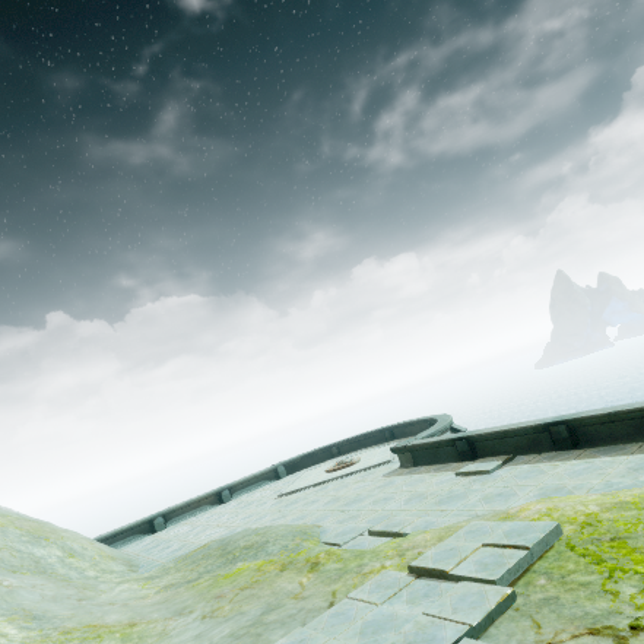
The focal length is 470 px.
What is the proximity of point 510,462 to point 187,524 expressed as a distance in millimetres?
16329

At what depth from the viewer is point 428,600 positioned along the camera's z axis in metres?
5.99

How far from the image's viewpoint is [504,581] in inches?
228

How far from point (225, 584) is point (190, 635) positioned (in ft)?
7.17

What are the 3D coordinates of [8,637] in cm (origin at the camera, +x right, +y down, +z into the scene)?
(-520, 526, 810)

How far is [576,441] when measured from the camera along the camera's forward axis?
43.3 ft

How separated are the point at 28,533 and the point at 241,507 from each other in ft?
29.9

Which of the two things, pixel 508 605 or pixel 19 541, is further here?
pixel 19 541

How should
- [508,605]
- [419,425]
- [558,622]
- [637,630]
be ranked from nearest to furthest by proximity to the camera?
[637,630] → [558,622] → [508,605] → [419,425]

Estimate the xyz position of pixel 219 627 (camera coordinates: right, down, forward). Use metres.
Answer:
(-1.63, 4.93, 7.77)

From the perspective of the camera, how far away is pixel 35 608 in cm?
966

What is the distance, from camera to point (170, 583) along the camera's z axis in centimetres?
1159

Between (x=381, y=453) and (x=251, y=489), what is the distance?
841 cm

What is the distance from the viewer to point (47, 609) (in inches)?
383

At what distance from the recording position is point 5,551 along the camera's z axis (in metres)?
15.1

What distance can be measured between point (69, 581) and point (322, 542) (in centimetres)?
614

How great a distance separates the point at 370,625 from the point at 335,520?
8977 mm

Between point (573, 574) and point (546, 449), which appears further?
point (546, 449)

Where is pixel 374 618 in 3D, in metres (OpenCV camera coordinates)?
(0.67, 3.73, 6.00)

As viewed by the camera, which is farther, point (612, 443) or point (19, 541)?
point (19, 541)

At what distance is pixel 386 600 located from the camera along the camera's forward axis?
638cm

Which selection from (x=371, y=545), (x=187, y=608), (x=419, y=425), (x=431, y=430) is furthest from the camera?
(x=419, y=425)

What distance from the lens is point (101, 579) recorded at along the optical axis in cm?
1523
